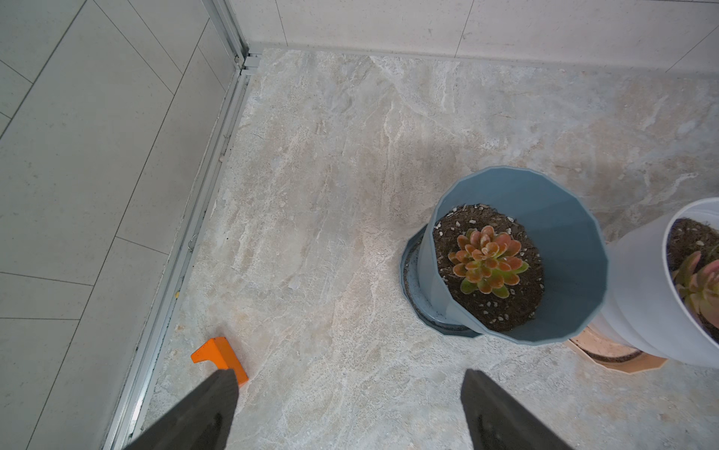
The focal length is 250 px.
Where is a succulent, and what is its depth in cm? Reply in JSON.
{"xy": [490, 267], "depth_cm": 22.2}
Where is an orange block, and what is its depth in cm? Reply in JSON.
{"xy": [215, 350], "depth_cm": 28.0}
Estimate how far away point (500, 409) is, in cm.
7.3
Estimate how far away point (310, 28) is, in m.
0.438
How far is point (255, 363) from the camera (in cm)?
30.3
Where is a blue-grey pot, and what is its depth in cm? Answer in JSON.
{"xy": [518, 191], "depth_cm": 24.2}
